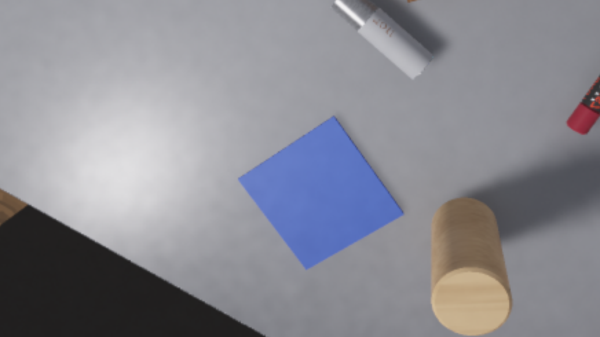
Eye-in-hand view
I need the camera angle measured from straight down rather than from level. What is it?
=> 23°
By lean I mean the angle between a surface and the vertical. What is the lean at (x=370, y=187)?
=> 90°
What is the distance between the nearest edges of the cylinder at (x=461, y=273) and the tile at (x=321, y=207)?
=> 1.4 cm
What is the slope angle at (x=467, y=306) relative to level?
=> 0°
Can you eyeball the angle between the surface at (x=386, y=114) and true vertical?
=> 90°
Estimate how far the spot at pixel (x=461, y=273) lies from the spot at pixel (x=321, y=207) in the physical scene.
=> 9.9 cm
